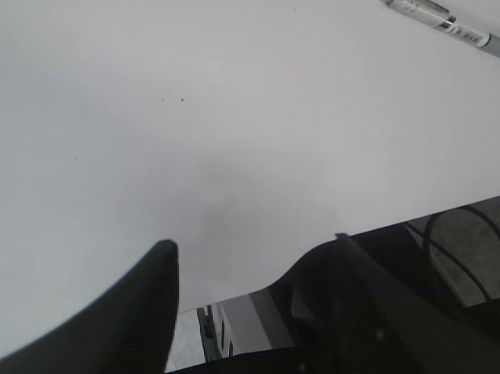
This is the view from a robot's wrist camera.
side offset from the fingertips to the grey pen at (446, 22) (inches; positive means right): +6
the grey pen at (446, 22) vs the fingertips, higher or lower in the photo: higher
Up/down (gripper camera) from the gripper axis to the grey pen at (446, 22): up
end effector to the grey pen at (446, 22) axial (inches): 8
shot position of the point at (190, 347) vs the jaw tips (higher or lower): lower
